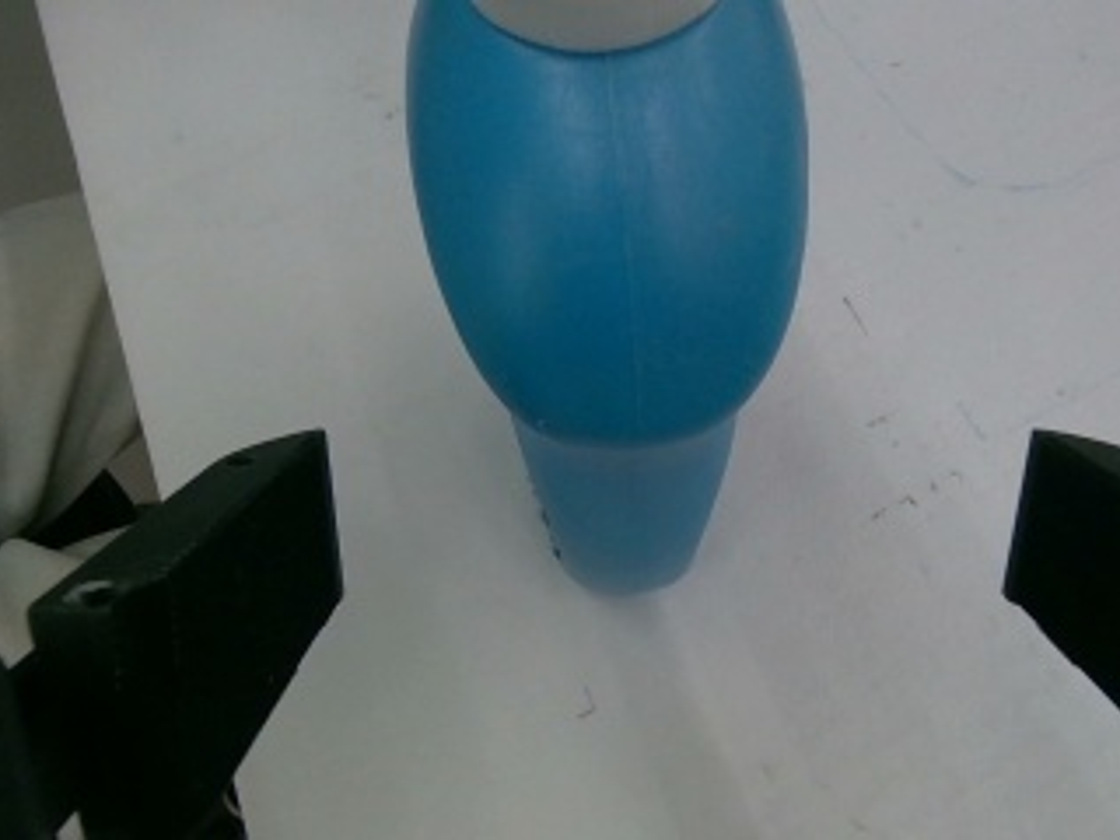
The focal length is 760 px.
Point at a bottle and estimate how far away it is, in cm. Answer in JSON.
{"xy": [617, 264], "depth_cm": 8.8}
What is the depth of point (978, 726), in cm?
21.6
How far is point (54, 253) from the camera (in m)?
0.429
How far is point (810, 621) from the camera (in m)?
0.228
